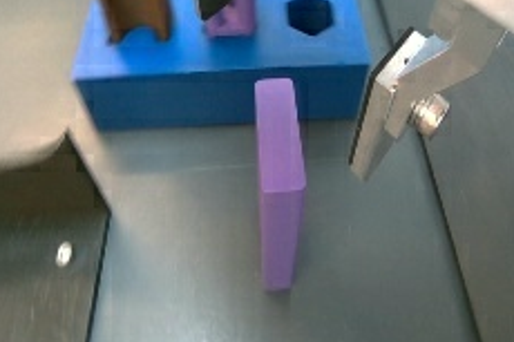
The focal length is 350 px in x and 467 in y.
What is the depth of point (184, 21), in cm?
28.8
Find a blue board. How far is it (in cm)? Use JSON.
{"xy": [193, 77], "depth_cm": 26.5}
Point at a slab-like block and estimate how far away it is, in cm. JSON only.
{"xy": [282, 164], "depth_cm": 16.4}
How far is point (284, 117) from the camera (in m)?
0.177
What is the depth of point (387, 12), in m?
0.355
